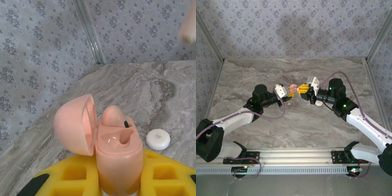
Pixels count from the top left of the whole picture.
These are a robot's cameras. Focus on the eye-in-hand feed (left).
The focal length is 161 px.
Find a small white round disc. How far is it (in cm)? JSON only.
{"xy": [158, 139], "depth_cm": 32.8}
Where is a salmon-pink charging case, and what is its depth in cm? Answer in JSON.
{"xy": [119, 153], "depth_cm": 5.9}
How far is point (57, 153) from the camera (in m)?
0.40
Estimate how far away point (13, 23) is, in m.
0.49
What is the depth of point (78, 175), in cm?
7.0
